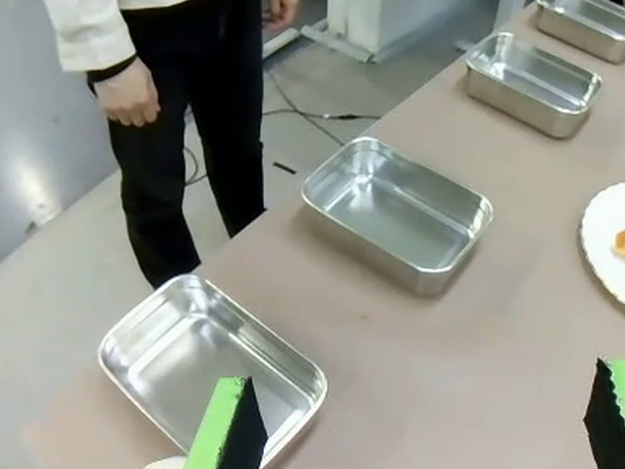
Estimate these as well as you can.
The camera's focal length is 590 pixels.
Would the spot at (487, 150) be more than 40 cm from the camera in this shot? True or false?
True.
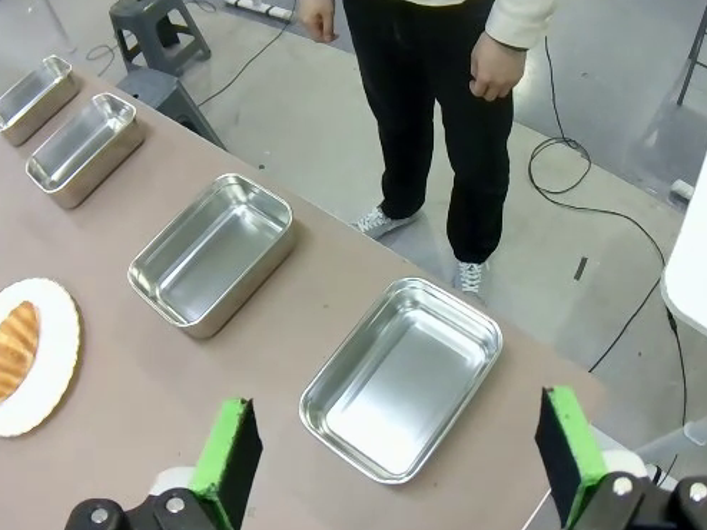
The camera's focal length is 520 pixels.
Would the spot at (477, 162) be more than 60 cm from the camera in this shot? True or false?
True.
